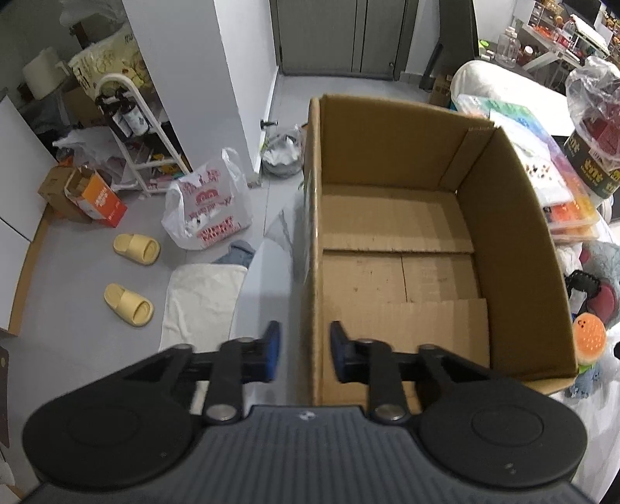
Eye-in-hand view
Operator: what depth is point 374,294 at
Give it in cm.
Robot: Its depth is about 21.8 centimeters.
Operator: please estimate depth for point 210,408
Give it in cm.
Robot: Looks like 6.0 centimeters.
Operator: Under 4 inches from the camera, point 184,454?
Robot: Yep.
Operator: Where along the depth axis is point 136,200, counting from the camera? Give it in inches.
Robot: It's roughly 44.7 inches from the lens.
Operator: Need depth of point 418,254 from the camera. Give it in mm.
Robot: About 231 millimeters.
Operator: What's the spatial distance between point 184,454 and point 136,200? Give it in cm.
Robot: It's about 135.7 centimeters.
